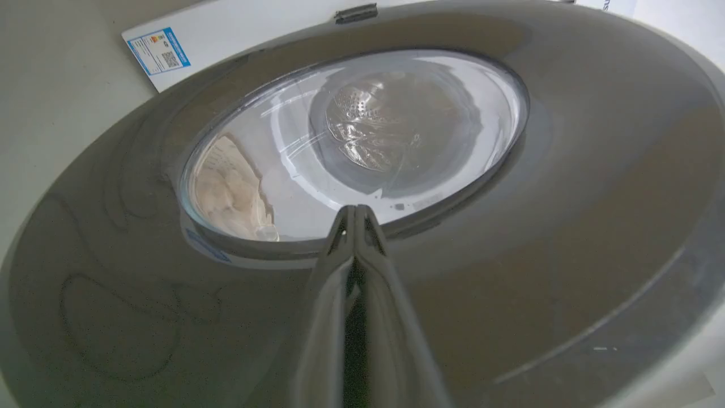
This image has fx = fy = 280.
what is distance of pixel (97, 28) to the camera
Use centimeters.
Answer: Depth: 45.9 cm.
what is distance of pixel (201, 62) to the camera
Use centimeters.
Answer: Depth: 52.8 cm.
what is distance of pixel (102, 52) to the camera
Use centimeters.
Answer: Depth: 47.2 cm.
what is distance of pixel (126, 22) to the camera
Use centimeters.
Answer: Depth: 50.5 cm.
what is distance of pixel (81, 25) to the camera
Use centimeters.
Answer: Depth: 43.5 cm.
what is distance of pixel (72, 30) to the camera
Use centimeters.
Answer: Depth: 42.3 cm.
